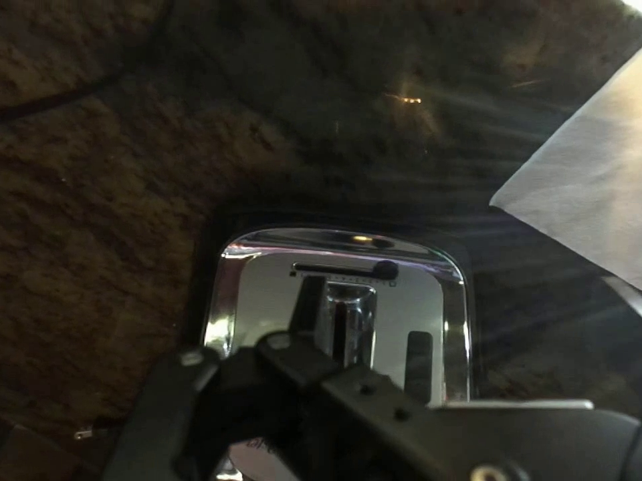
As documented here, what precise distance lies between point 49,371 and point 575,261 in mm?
453

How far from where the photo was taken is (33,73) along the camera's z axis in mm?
257

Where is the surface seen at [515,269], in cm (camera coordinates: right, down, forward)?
(13.3, 2.0, 32.7)

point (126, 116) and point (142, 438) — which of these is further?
point (126, 116)

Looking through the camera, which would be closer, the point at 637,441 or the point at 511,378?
the point at 637,441

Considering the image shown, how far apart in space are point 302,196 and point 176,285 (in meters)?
0.131

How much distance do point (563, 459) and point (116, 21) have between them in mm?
246

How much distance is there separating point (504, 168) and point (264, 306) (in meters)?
0.153

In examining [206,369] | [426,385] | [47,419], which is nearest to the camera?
[206,369]

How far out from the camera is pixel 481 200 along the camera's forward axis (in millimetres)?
289

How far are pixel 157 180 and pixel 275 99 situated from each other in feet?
0.307

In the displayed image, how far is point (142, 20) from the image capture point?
23.3 cm

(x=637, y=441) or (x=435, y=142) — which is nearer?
(x=637, y=441)

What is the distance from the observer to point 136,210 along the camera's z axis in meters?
0.318

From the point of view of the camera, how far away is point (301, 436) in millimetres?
105

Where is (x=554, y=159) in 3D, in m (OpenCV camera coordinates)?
(0.128, -0.044, 0.260)

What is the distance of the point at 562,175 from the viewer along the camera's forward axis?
26.6cm

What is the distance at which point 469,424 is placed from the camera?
8.1 cm

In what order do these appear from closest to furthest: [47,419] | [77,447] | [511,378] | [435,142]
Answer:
[435,142] → [511,378] → [47,419] → [77,447]

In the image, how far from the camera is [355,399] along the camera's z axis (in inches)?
3.47

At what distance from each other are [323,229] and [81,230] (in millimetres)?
171

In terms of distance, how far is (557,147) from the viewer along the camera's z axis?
25.4cm

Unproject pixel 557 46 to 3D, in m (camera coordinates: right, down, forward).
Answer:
(0.110, -0.091, 0.221)
